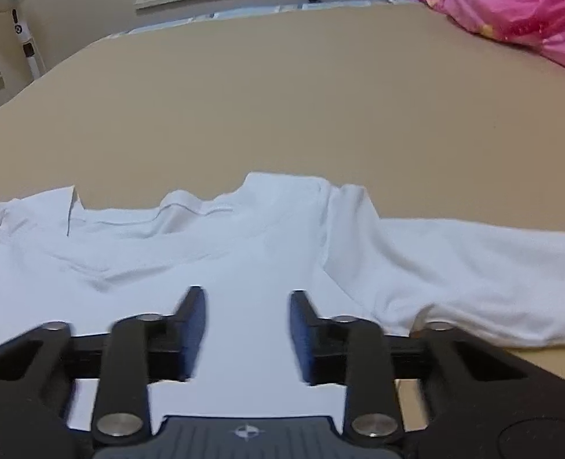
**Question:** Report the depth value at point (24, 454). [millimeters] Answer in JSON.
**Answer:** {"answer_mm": 47}

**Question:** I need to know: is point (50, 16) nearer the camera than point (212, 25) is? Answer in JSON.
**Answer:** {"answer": false}

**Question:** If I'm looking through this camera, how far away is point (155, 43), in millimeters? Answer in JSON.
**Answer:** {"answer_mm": 1148}

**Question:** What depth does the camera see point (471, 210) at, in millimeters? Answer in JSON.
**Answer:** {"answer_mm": 420}

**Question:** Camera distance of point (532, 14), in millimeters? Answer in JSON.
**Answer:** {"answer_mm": 758}

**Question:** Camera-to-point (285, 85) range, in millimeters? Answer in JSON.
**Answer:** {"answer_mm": 734}

